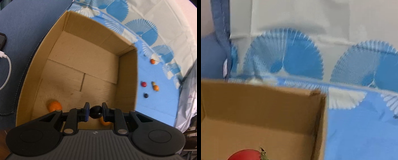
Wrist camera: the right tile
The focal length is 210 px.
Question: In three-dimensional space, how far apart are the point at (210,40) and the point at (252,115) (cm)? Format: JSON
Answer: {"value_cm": 39}

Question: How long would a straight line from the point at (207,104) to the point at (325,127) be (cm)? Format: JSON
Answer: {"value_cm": 29}

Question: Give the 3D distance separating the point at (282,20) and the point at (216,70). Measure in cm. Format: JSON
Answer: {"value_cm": 26}

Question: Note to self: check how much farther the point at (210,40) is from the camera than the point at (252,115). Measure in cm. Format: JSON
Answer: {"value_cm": 25}

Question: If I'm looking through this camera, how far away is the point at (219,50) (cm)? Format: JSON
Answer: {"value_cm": 66}

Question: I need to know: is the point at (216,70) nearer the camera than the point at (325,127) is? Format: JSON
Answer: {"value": false}

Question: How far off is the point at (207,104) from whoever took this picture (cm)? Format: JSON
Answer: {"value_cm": 44}

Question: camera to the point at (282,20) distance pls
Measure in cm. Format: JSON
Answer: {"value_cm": 66}

